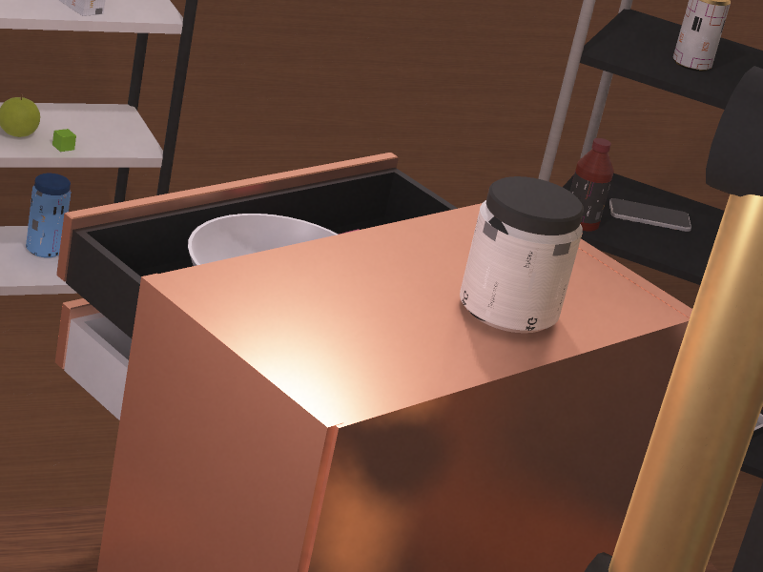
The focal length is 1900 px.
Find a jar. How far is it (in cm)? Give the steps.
Position in the image: (522, 255)
Opposite edges: (503, 330), (541, 179)
Size in the image = √((541 - 503)² + (330 - 179)²) = 156 px
Real size ≈ 12.7 cm
Depth = focal length × real size / size in the image = 1900 × 12.7 / 156 = 154.7 cm
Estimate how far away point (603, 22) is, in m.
5.22
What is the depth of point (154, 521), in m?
1.55
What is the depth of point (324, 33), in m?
4.73
